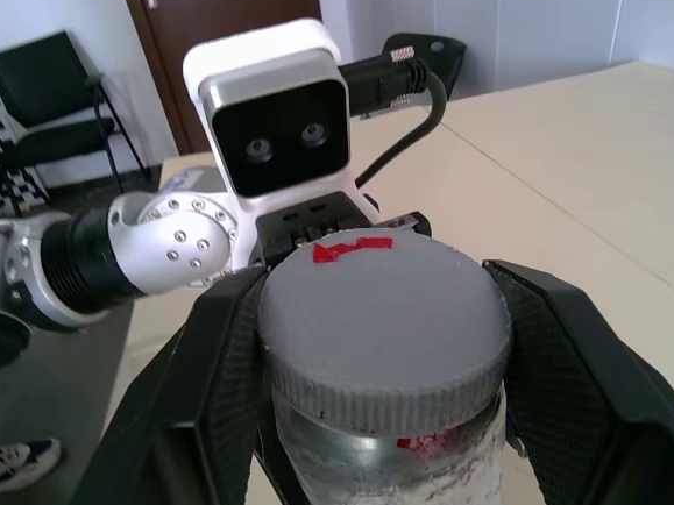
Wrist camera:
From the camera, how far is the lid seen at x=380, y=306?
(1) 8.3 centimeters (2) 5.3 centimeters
1
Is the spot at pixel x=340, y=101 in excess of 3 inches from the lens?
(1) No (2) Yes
2
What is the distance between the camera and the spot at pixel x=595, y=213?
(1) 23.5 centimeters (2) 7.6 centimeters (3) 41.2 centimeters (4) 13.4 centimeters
3
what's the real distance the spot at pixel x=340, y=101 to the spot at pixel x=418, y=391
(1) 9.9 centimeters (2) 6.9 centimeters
1
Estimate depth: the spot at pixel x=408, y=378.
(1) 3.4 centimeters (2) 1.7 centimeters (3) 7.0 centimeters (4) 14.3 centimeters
3
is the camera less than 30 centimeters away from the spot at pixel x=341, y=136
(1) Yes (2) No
1
